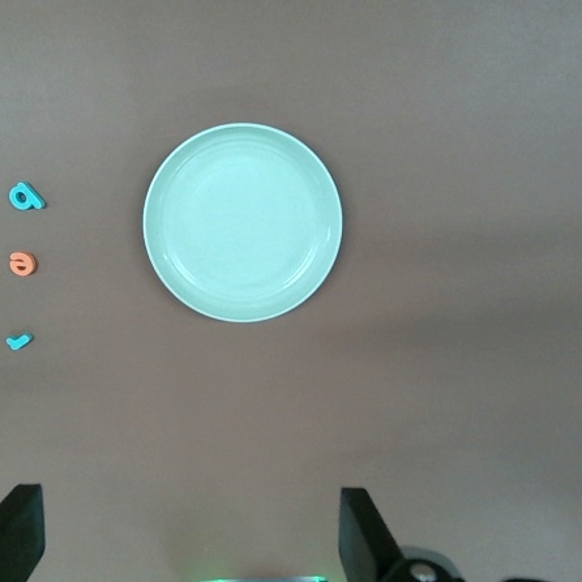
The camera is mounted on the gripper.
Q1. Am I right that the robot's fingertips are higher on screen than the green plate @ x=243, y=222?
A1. No.

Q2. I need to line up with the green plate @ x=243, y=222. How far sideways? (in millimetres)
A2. 28 mm to the right.

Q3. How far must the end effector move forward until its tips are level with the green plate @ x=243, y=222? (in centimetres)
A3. ~37.5 cm.

